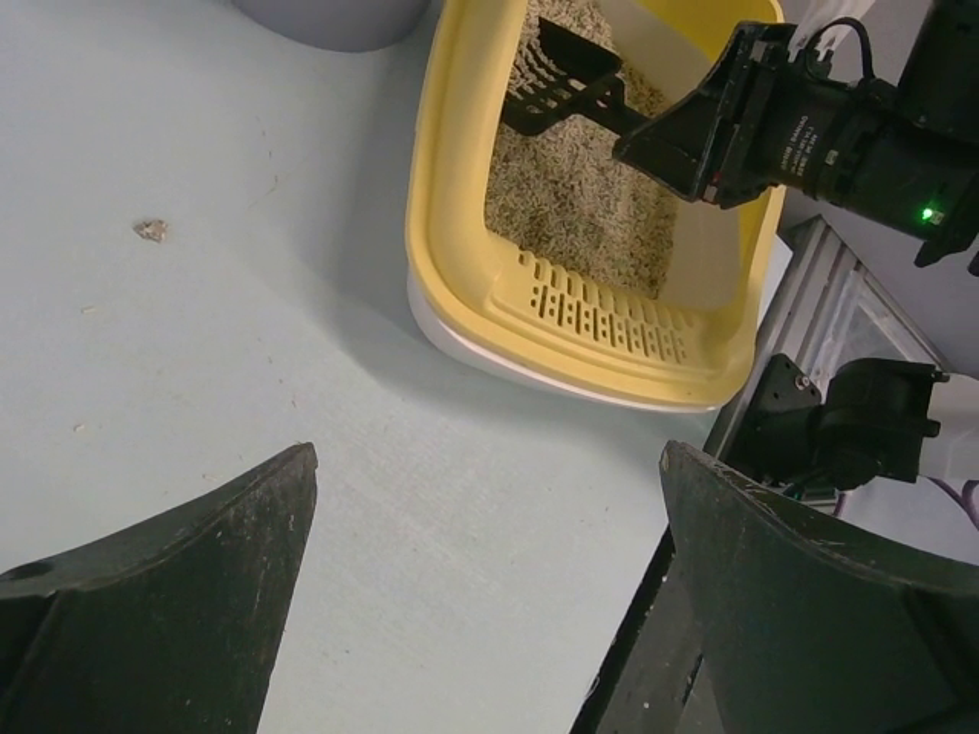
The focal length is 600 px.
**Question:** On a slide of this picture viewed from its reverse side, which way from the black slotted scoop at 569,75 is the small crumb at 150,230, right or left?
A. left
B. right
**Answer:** B

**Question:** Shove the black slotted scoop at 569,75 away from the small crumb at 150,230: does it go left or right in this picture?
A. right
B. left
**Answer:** A

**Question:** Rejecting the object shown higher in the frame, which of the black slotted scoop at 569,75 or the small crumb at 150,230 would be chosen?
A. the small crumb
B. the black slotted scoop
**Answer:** A

